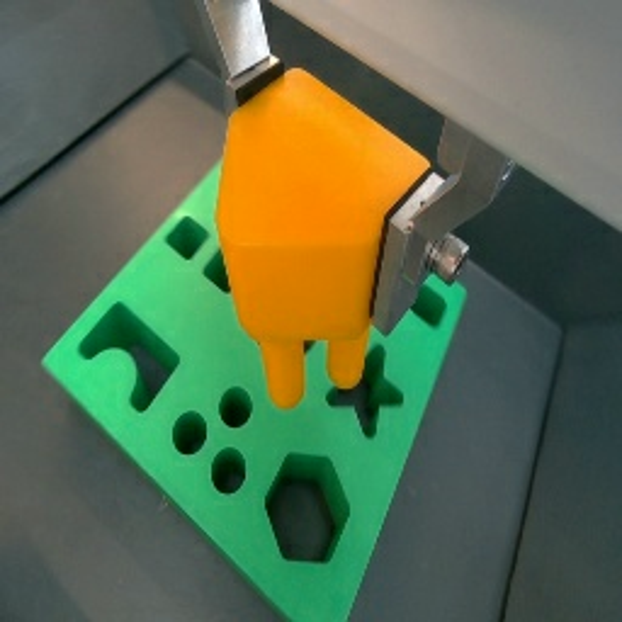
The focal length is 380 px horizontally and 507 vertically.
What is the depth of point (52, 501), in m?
0.26
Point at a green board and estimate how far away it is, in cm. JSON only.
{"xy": [164, 360], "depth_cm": 29.4}
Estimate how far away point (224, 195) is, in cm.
11.7
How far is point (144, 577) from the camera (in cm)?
25.3
